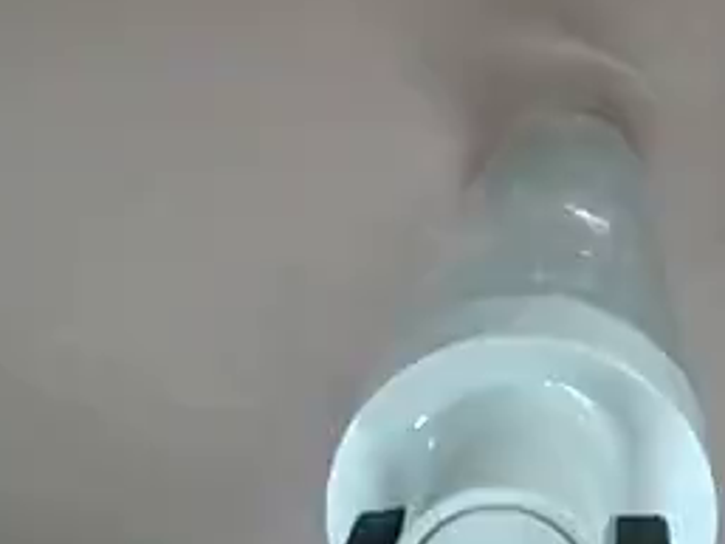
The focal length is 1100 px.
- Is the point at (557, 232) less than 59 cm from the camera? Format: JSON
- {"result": true}
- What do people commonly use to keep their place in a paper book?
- A bookmark
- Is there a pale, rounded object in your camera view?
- Yes, there is.
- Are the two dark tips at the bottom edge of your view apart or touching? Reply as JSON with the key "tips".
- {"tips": "apart"}
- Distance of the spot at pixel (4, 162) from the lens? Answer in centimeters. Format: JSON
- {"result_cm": 39.7}
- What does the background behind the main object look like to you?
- It is a plain, blurry greyish-brown surface.
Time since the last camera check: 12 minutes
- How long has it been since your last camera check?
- 12 minutes
